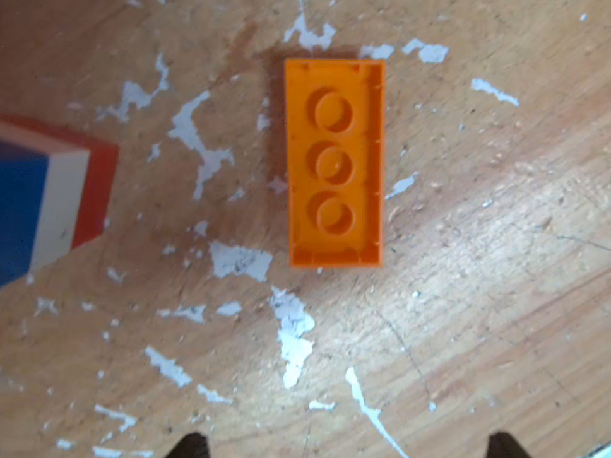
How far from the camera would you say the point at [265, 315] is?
Approximately 164 mm
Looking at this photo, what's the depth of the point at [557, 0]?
Approximately 137 mm
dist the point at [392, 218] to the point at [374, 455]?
Approximately 93 mm
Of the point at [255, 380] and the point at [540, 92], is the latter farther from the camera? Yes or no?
No
